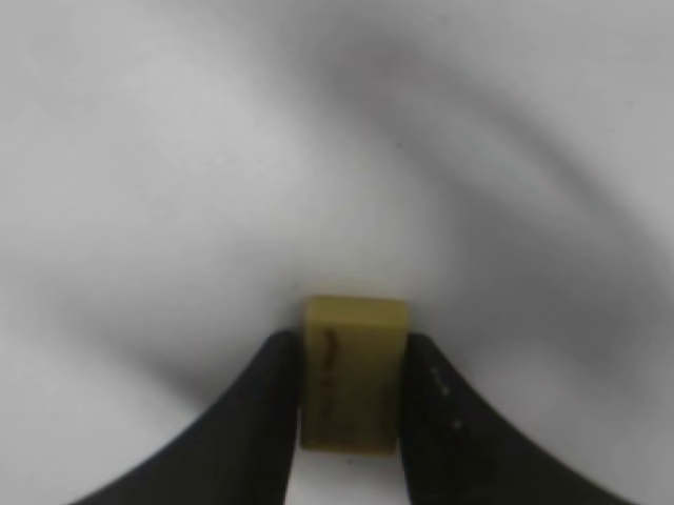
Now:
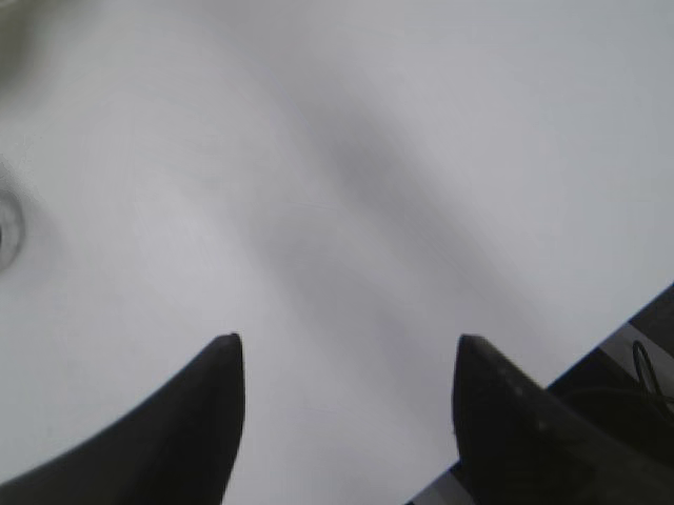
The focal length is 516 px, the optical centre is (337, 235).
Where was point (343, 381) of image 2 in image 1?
out of view
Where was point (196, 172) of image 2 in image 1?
out of view
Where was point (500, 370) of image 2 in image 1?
on the gripper
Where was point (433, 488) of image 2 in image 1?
out of view
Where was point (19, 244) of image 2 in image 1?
out of view
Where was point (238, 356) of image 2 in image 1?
on the gripper
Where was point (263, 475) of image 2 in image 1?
out of view
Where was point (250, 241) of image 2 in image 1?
[134, 273]
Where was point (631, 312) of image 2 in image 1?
out of view
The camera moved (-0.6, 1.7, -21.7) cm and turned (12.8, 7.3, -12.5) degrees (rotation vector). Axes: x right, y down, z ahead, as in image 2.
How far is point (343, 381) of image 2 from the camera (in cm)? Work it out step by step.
Same point in image 1: out of view, so can't triangulate
Depth by eye ≈ 32.9 cm
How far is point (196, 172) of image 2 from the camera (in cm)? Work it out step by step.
Same point in image 1: out of view, so can't triangulate
Depth by eye ≈ 31.2 cm
